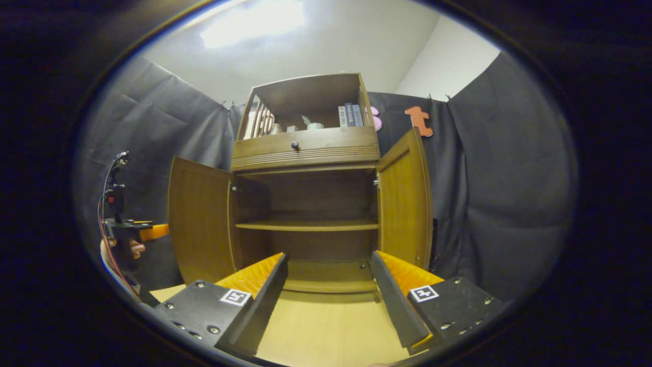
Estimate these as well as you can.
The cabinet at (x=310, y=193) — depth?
89.6 cm.

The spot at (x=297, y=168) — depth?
55.9 cm.

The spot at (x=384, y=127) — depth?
101.7 cm.

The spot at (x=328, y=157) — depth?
54.4 cm.

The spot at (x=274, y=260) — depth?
13.4 cm.

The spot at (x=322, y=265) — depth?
76.6 cm.

